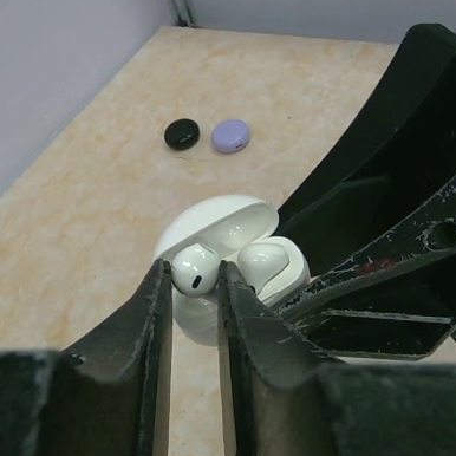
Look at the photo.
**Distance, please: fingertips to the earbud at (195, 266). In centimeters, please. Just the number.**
1.1

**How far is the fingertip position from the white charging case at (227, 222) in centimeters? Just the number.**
1.9

